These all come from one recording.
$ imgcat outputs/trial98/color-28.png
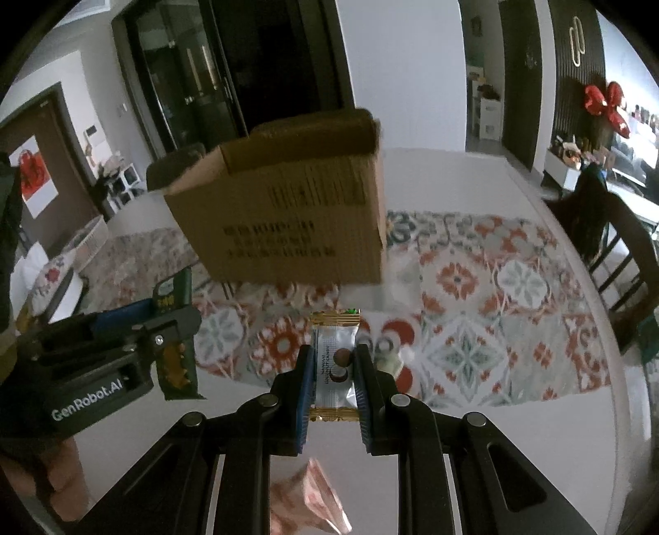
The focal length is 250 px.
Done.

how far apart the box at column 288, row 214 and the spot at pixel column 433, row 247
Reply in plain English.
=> Approximately 19.4 cm.
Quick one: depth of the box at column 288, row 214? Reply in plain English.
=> 22.3 cm.
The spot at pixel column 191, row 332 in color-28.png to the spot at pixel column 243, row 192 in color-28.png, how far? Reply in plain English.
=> I'd say 13.5 cm.
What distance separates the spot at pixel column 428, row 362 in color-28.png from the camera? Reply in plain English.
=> It's about 21.5 cm away.
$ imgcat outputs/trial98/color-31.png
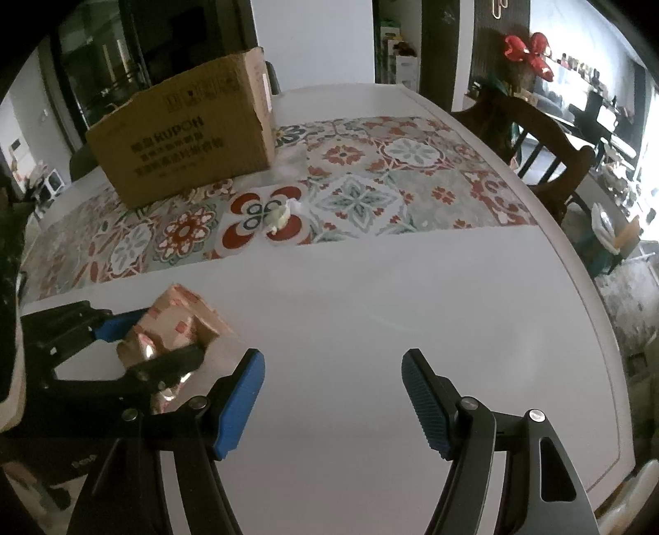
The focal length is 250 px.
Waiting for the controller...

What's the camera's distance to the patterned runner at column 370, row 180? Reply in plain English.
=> Estimated at 25.2 cm.
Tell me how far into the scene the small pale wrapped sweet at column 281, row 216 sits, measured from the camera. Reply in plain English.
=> Estimated at 21.3 cm.
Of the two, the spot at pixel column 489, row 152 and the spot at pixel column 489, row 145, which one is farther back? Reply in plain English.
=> Farther: the spot at pixel column 489, row 145
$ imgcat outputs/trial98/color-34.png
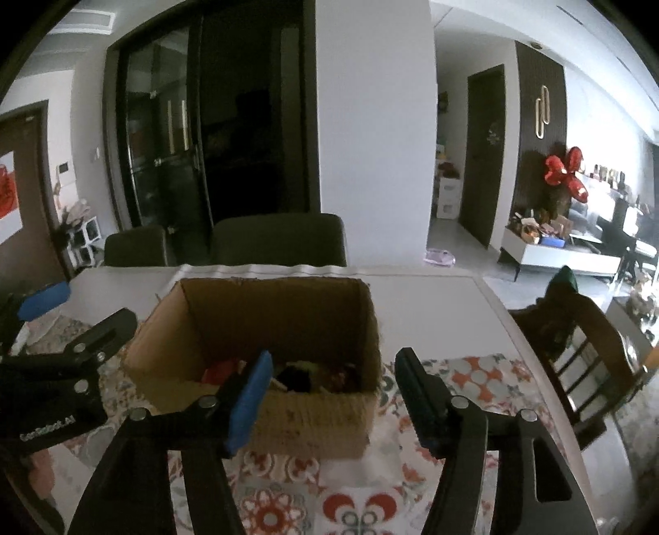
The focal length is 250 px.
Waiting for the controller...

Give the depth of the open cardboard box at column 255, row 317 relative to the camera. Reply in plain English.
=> Around 30.2 cm.
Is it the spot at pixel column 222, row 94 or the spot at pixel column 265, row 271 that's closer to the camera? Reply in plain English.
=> The spot at pixel column 265, row 271 is closer.
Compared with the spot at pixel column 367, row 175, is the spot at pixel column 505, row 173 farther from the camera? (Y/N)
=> Y
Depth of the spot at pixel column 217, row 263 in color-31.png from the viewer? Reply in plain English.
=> Its depth is about 20.4 cm.
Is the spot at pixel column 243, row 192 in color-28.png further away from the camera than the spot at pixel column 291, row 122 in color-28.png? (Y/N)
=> N
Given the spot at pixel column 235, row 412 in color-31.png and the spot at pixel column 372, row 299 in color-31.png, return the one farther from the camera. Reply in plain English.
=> The farther one is the spot at pixel column 372, row 299 in color-31.png.
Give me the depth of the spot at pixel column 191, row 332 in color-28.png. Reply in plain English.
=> I'd say 13.3 cm.
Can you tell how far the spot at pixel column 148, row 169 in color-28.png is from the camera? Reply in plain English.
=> About 76.6 cm from the camera.
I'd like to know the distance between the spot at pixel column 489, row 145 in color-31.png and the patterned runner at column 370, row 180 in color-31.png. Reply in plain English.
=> About 49.9 cm.
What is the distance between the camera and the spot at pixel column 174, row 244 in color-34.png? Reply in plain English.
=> Somewhere near 160.6 cm.
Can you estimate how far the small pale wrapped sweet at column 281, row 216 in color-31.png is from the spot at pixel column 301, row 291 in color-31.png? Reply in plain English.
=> Around 7.5 cm.
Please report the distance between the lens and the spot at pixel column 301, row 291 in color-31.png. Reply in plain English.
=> Estimated at 18.2 cm.
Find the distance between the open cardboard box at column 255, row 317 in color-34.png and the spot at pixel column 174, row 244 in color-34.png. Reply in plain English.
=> It comes to 173.1 cm.
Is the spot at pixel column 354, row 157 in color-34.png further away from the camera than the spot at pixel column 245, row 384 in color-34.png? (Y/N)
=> Y
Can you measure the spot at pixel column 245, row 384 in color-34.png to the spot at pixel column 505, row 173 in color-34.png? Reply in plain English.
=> 274.8 cm or so.
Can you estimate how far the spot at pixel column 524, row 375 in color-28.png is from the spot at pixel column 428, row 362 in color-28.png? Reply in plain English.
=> Roughly 10.3 cm in a straight line.
